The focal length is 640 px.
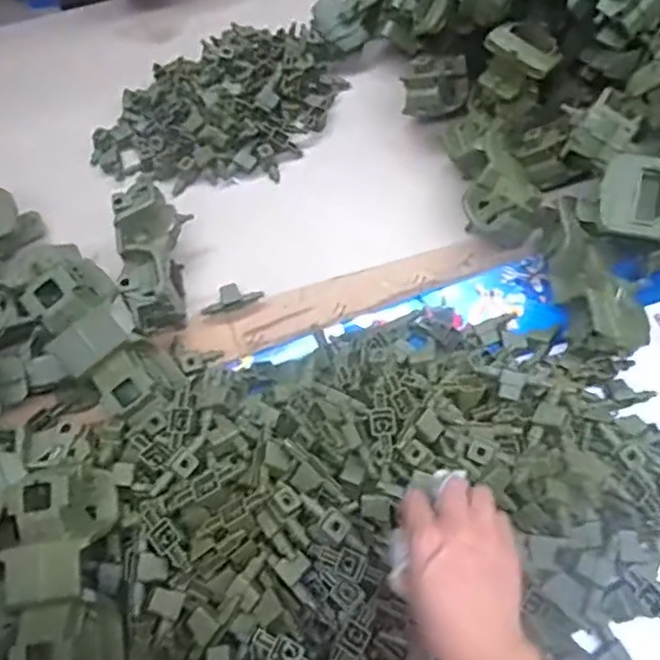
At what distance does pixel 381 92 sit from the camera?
0.90 metres

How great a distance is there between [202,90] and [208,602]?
24.34 inches

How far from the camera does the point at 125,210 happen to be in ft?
2.34

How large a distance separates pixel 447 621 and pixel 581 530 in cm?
20.9

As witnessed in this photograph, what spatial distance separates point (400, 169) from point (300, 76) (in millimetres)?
197

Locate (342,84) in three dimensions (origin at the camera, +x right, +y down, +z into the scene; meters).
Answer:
(0.018, -0.335, 0.873)

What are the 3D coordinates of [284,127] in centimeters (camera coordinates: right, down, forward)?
(-5.8, -26.0, 81.8)

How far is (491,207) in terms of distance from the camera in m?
0.69

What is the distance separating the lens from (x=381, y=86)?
0.90 m

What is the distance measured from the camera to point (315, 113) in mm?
839

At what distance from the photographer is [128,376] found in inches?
23.27

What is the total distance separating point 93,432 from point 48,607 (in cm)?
16.2

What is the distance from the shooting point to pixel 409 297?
70.6 centimetres

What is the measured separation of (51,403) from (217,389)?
0.593 feet

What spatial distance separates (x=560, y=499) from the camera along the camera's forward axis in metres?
0.52

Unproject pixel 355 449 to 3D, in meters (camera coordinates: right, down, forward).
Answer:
(0.021, 0.101, 0.538)

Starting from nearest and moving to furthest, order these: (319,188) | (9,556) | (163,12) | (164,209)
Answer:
(9,556) < (164,209) < (319,188) < (163,12)

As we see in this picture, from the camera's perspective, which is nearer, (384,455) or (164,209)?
(384,455)

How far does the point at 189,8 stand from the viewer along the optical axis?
1.10m

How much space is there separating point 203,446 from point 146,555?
10.0 cm

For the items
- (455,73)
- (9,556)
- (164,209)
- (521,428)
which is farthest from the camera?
(455,73)

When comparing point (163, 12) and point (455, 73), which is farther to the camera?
point (163, 12)

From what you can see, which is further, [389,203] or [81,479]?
[389,203]
